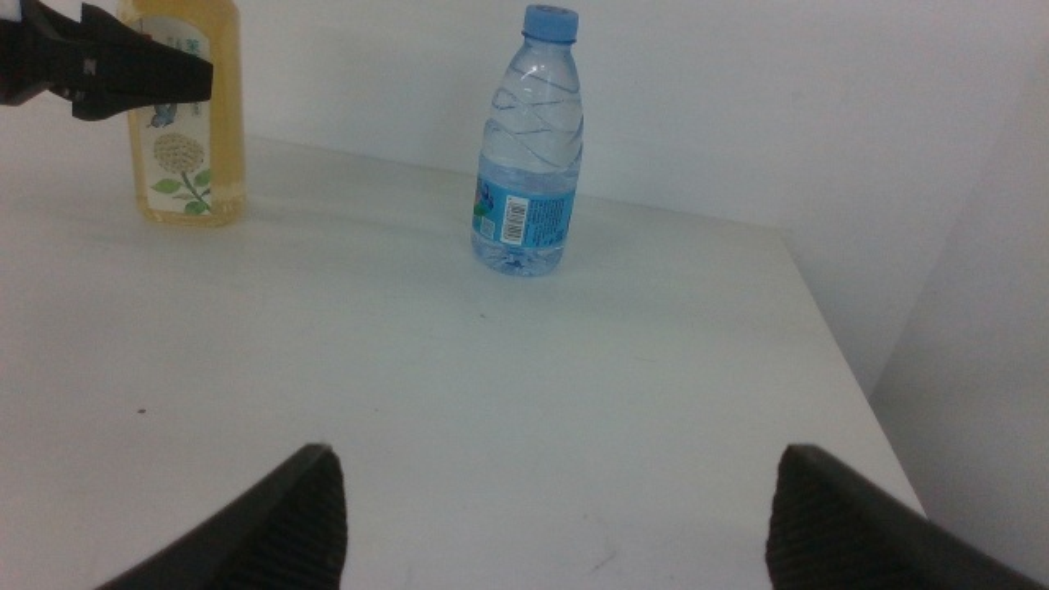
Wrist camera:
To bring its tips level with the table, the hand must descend 15.3cm.
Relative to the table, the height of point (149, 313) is 0.0cm.
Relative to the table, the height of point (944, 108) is 12.6cm.
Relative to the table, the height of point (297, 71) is 6.3cm.
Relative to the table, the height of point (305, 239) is 0.0cm.
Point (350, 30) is 10.2cm above the table.
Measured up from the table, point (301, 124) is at 1.8cm.
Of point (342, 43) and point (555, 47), point (555, 47) is higher.
